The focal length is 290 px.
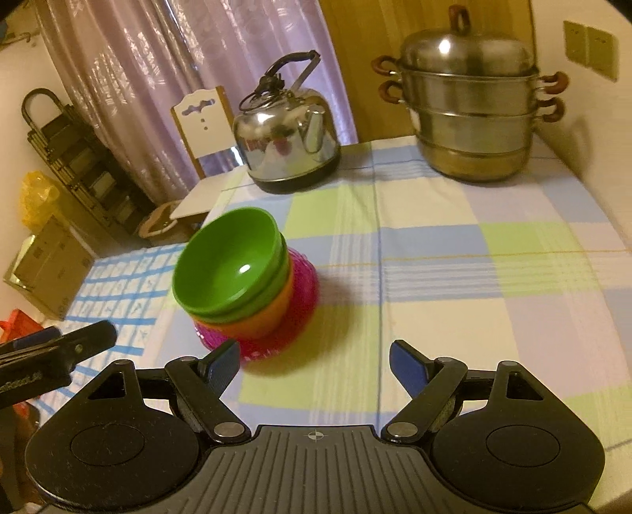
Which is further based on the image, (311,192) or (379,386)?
(311,192)

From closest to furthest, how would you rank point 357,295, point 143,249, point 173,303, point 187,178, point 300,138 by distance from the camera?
1. point 357,295
2. point 173,303
3. point 300,138
4. point 143,249
5. point 187,178

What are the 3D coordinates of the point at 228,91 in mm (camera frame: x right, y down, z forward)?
(-459, -1003, 1374)

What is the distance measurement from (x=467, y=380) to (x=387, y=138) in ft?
2.263

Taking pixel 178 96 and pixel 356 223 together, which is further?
pixel 178 96

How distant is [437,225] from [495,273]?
0.405 feet

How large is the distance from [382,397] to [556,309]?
241 mm

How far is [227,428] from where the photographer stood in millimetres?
57

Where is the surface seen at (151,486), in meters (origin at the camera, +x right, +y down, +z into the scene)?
(-0.028, 0.038, 0.036)

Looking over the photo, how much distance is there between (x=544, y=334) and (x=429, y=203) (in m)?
0.284

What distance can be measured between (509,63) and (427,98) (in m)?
0.167

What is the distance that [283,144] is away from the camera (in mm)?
551

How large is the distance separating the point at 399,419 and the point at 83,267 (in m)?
1.795

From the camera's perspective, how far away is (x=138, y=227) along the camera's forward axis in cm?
200.4

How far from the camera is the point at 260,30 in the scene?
1122 millimetres

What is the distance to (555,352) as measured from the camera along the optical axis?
0.781 feet

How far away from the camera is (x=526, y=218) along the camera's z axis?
374 mm

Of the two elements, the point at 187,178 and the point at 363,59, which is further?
the point at 187,178

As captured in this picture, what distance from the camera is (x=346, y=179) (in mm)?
580

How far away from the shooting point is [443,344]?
0.988ft

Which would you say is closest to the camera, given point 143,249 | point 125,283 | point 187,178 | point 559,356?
point 559,356

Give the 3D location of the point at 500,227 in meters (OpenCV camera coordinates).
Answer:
(0.285, -0.069, 0.380)

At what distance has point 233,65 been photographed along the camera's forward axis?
4.188ft
